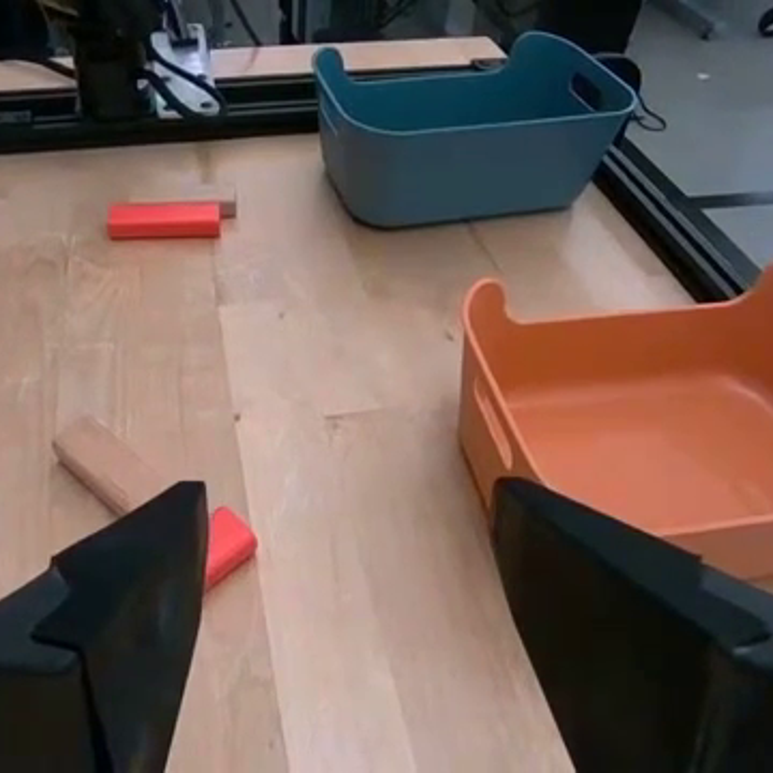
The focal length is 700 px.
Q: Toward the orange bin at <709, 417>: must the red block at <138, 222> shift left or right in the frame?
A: right
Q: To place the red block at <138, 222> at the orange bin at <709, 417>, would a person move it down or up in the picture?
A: down
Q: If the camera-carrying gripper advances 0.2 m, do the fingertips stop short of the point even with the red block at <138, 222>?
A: Yes.
